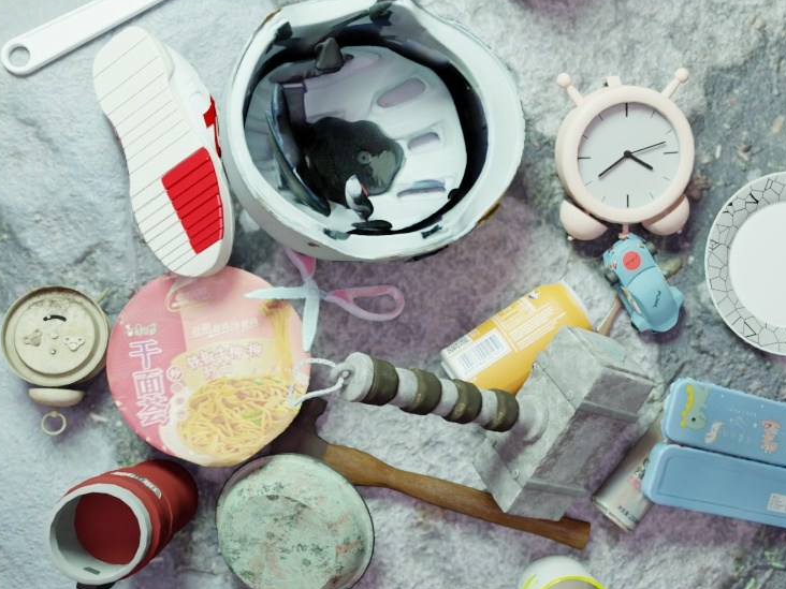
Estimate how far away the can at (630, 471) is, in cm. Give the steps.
Edges: (662, 414), (592, 504)
Physical span ~ 11.3 cm
Span in the image = sqrt((662 - 592)**2 + (504 - 414)**2) = 114 px
Focal length ~ 990 px
Depth = focal length * physical span / span in the image = 990 * 11.3 / 114 = 98.1 cm
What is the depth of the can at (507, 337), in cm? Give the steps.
Edges: (450, 378), (576, 293)
Physical span ~ 14.6 cm
Span in the image = sqrt((576 - 450)**2 + (378 - 293)**2) = 152 px
Depth = focal length * physical span / span in the image = 990 * 14.6 / 152 = 95.1 cm
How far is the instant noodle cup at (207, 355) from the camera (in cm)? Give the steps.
Edges: (106, 366), (309, 366)
Physical span ~ 19.1 cm
Span in the image = 309 - 106 = 203 px
Depth = focal length * physical span / span in the image = 990 * 19.1 / 203 = 93.1 cm
